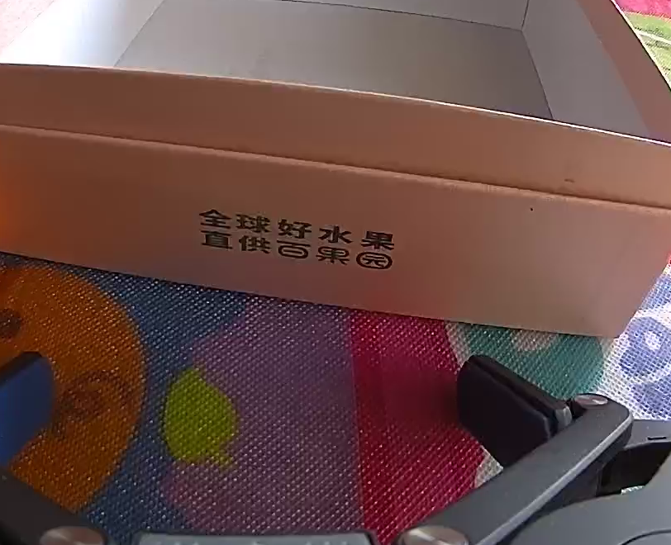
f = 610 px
Is it the case that point (565,243) is closer to the camera than point (254,315)? (yes/no)
Answer: Yes
How far off is point (80,508) from whoever took this picture?
Answer: The depth is 12.8 cm.
the camera and point (611,424) more than 13 cm apart? (yes/no)
Answer: No
From where this photo was taken, how far away is point (392,451)?
Answer: Maybe 14.8 cm.
